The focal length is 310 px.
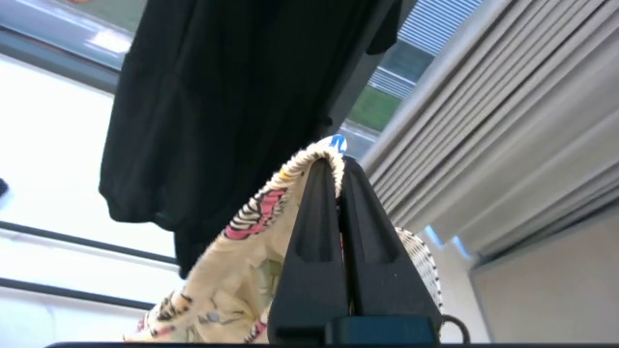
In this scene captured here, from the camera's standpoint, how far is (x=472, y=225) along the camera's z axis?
139.5 centimetres

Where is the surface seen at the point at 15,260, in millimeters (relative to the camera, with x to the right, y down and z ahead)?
(-753, 224, 793)

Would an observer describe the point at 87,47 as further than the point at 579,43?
Yes

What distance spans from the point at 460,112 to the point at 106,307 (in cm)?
118.4

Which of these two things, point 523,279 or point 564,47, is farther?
point 523,279

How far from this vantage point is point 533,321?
117.4cm

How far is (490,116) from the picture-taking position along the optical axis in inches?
40.06

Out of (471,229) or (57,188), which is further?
(471,229)

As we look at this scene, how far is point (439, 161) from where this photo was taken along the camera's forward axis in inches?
45.64

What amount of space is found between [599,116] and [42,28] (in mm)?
1991

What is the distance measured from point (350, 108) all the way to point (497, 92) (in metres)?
0.505

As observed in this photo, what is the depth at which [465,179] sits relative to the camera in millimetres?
1188

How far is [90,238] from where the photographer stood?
89.5cm

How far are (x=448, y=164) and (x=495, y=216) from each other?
408 millimetres

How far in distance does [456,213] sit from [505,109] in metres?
0.529

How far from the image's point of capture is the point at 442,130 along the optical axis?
1.065m

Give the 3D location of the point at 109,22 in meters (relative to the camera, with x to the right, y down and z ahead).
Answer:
(-0.736, -0.562, 1.145)

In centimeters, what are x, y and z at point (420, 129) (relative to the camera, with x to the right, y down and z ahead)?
(39.0, -15.6, 108.3)

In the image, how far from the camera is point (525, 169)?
1.177 m

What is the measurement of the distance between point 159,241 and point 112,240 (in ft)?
0.416

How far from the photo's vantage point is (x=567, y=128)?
1.047 metres
